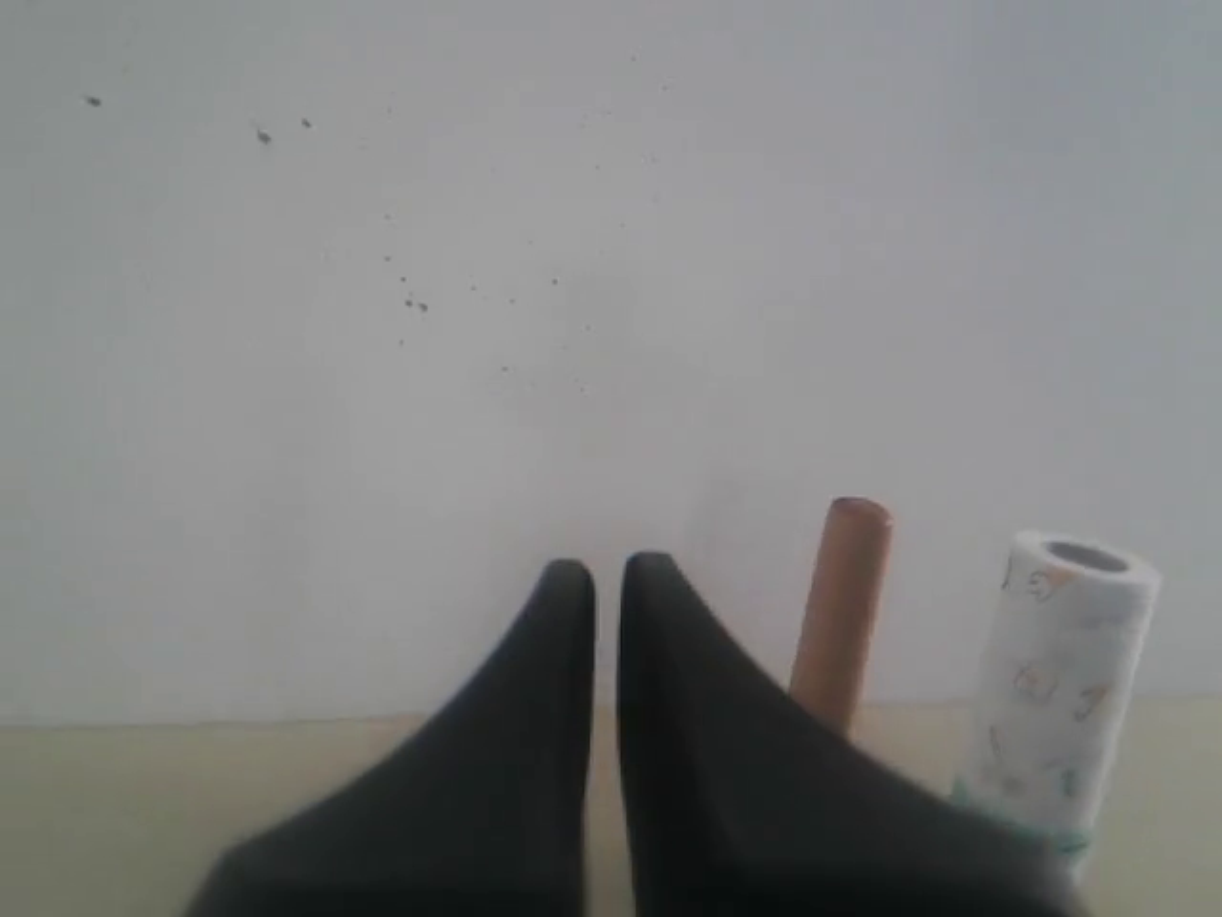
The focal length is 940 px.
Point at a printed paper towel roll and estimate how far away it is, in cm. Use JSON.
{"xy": [1075, 606], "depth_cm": 54.3}
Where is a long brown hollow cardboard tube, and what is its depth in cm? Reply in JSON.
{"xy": [850, 564], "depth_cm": 34.4}
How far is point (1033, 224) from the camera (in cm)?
73.5
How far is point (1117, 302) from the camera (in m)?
0.779
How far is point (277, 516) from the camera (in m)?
0.639
